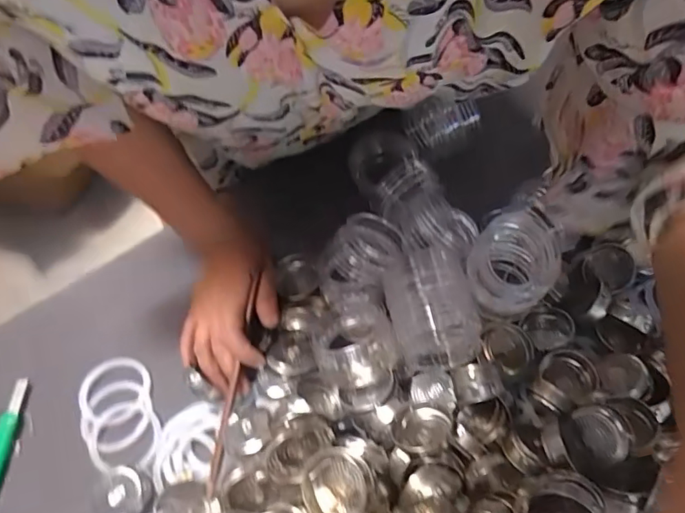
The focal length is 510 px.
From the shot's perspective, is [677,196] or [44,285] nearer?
[677,196]

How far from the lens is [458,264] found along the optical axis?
409 mm

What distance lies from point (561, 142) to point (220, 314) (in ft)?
0.996

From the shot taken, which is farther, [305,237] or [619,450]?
[305,237]

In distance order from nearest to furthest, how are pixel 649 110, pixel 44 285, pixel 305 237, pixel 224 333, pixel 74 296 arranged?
pixel 649 110
pixel 224 333
pixel 74 296
pixel 305 237
pixel 44 285

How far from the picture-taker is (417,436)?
0.364 m

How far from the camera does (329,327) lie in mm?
432

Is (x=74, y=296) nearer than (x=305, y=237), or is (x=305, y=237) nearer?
(x=74, y=296)

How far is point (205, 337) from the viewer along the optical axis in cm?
45.7

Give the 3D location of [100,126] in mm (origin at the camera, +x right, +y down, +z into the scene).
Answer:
(-155, -84, 376)

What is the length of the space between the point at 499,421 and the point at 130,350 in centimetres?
34.7

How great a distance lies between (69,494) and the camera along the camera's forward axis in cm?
46.7

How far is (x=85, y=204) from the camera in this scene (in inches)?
59.09

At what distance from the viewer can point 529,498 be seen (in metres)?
0.308

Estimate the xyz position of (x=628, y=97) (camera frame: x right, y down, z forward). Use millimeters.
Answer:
(155, -85, 262)

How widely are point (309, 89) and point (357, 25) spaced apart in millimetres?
86

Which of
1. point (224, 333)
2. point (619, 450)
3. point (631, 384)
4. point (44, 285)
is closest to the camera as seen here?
point (619, 450)

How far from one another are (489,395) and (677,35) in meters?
0.256

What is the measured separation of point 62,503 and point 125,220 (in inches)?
46.26

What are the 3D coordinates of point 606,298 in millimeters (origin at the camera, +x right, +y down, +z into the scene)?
(220, 35, 397)

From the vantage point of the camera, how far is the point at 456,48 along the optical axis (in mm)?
298

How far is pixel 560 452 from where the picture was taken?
31.7 centimetres

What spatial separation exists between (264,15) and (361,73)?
0.059 metres
